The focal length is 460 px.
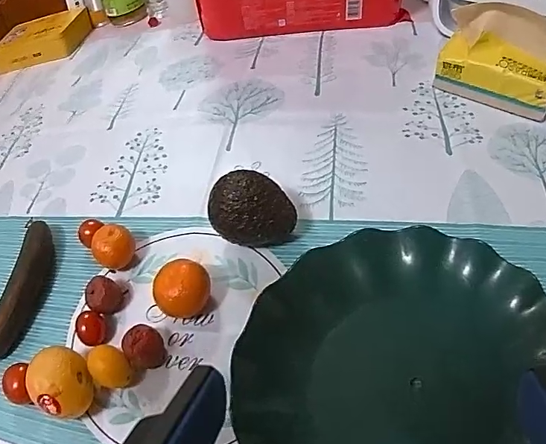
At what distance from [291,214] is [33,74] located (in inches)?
22.60

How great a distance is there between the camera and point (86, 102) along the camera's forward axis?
0.567m

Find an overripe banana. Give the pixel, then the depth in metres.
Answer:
[23,291], 0.355 metres

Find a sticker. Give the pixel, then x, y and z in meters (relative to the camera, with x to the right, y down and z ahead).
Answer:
(49, 405), at (-0.164, 0.122, 0.276)

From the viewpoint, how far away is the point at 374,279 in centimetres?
32.6

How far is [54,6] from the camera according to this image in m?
0.780

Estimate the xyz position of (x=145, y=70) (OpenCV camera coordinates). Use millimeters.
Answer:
(-183, -207, 591)

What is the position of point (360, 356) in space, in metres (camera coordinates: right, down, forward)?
(0.058, 0.093, 0.299)

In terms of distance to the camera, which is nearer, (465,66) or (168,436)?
(168,436)

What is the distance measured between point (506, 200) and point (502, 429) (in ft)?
0.698

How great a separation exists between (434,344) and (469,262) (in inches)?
2.71

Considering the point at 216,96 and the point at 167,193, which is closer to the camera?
the point at 167,193

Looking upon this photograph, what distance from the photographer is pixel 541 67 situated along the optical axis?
16.19 inches

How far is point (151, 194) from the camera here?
43.6cm

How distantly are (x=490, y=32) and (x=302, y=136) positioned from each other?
0.234 meters

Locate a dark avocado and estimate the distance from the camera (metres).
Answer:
(251, 208), 0.351 metres

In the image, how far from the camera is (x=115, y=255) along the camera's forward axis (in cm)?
36.5

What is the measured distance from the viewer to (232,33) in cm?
59.8

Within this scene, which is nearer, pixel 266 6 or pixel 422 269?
pixel 422 269

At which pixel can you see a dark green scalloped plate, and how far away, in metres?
(392,331), 0.306 metres

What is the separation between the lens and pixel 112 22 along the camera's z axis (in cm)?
71.3
